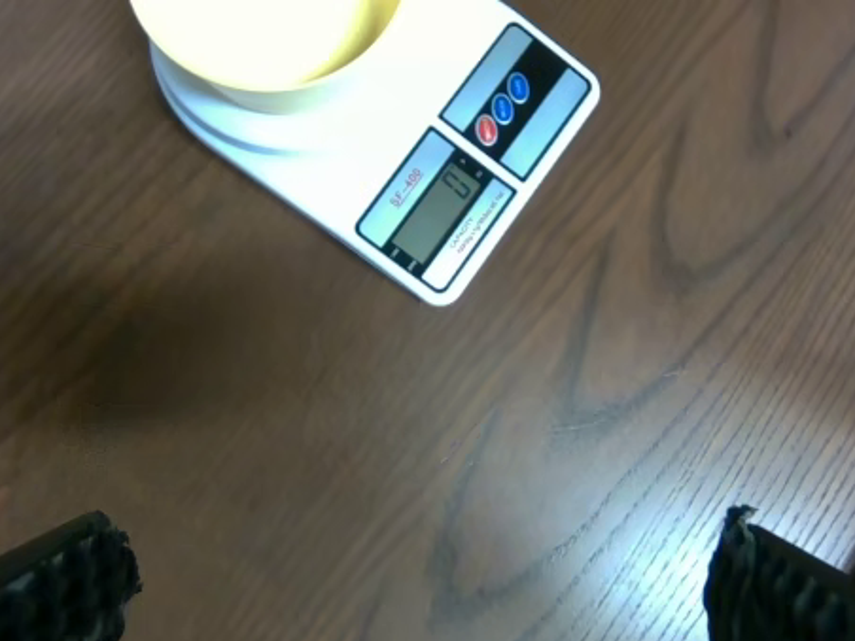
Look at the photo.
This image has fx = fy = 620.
Where does the display at pixel column 451, row 195 sit, left or right, with respect to the gripper? Reply in plain English. -> From what I can see, right.
how far to strafe and how far to raise or lower to aim at the white scale at pixel column 409, row 161
Answer in cm. Reply in plain English. -> Just 0.8 cm to the left and 1.7 cm up.
Along the gripper's pointing direction, how far is the fingertip plane from the white scale at pixel column 409, row 161, in cm? Reply in plain English. -> It's 24.6 cm.
how far ahead along the gripper direction is the display at pixel column 451, row 195
Answer in cm. Reply in plain English. -> 24.0 cm or so.
